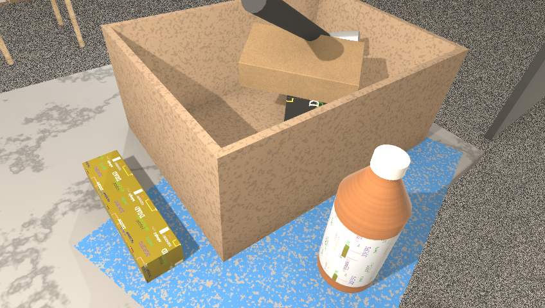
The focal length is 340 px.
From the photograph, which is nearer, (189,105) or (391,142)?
(391,142)

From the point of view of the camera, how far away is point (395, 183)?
29.3cm

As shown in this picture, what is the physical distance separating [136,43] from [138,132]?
130 mm

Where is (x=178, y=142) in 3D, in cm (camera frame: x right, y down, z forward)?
(-10.0, -1.3, 36.4)

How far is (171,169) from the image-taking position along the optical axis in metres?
0.437

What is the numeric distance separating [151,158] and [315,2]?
0.414 meters

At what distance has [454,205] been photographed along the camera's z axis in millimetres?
1364

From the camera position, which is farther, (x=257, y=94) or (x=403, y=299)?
(x=403, y=299)

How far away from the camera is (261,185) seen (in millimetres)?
355

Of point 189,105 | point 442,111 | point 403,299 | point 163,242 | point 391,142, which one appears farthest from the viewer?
point 442,111

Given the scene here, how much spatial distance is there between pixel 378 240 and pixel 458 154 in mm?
345

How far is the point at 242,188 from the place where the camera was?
13.27 inches

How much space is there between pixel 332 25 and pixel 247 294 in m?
0.501

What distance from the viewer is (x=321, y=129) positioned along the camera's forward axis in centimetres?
36.1

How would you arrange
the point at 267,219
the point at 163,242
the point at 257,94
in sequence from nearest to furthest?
the point at 163,242, the point at 267,219, the point at 257,94

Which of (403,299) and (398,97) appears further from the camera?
(403,299)

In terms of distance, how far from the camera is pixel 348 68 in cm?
45.7

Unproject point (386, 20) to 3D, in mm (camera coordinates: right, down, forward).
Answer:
(183, -214, 553)

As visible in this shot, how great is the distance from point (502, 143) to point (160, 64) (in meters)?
1.732

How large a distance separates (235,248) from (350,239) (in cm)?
14.2

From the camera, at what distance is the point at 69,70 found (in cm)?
188.8

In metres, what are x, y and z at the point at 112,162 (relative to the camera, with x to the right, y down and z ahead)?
(-0.213, 0.011, 0.458)

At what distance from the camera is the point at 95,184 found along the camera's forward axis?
428mm
